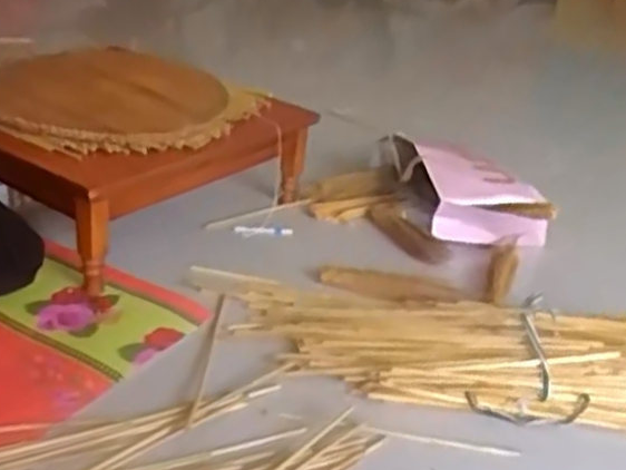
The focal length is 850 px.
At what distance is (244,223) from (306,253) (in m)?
0.166

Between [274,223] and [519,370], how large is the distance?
2.490 feet

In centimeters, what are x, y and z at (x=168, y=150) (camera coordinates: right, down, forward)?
(-29.2, -17.0, 170.9)

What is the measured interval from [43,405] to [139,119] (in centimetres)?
83.8

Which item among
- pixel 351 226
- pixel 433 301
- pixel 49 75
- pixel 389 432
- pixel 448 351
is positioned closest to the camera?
pixel 389 432

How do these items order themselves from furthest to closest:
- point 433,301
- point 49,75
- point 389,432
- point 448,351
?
1. point 49,75
2. point 433,301
3. point 448,351
4. point 389,432

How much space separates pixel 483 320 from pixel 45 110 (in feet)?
3.502

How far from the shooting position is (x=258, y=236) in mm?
1995

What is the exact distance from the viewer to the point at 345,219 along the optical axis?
81.38 inches

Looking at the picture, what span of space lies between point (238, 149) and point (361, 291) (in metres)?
0.420

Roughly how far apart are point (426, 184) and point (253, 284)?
0.704 meters

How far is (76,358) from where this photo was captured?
144.8 centimetres

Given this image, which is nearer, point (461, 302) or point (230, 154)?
point (461, 302)

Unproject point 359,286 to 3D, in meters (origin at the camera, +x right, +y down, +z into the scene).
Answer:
(0.093, 0.106, 1.734)

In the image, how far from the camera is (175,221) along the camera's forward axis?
2.063 meters

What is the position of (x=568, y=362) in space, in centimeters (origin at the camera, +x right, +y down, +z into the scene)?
(43.3, 21.7, 146.8)

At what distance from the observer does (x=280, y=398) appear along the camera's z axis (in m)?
1.388

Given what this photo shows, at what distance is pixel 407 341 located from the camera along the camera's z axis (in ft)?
4.931

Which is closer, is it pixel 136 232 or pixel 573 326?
pixel 573 326

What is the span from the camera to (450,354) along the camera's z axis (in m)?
1.469

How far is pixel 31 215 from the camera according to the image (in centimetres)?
210.6

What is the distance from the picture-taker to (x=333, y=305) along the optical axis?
165.8 cm

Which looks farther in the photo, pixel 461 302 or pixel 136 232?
pixel 136 232
